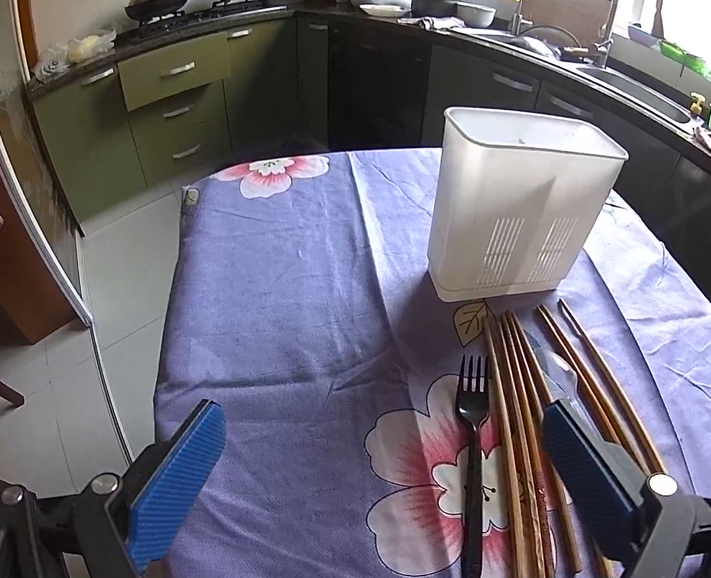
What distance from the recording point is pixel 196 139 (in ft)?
5.323

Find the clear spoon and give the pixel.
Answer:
[561,373]

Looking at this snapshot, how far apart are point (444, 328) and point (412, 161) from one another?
0.917 feet

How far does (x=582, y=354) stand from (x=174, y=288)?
15.24 inches

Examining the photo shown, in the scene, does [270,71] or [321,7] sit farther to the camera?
[270,71]

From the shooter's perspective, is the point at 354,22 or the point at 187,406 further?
the point at 354,22

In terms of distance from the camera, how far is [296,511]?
0.212m

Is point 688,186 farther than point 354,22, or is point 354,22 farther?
point 354,22

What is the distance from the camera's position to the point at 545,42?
1.043 m

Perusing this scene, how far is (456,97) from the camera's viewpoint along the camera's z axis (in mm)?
1053

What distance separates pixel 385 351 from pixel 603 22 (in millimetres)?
1431

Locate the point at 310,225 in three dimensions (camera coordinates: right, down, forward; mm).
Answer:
(-48, -68, 403)

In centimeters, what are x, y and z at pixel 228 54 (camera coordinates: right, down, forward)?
(-55.6, -99.5, 134.7)

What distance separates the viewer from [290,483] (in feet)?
0.741

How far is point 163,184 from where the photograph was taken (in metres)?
1.665

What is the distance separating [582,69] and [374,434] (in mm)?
1173

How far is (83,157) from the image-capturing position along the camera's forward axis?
4.209 ft

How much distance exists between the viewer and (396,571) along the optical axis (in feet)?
0.607
